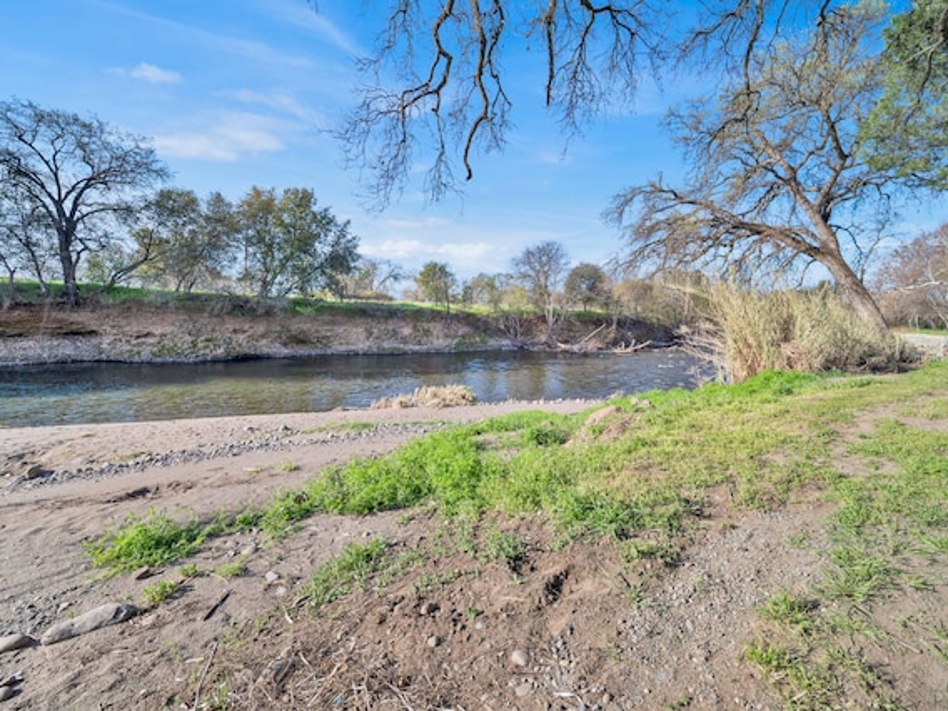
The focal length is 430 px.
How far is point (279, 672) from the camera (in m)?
1.863
